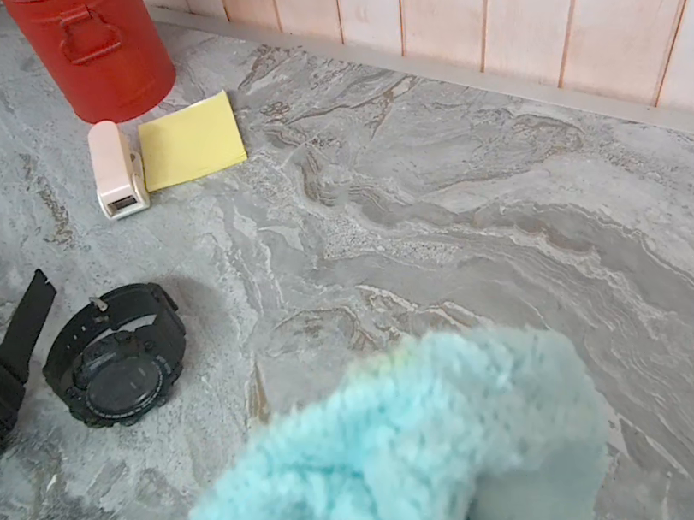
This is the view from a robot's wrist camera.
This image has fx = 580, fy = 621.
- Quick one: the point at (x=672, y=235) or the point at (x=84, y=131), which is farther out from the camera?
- The point at (x=84, y=131).
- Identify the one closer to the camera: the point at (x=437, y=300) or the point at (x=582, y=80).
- The point at (x=437, y=300).
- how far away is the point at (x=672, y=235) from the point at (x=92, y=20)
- 0.439 metres.
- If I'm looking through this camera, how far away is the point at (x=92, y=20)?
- 0.444 metres.
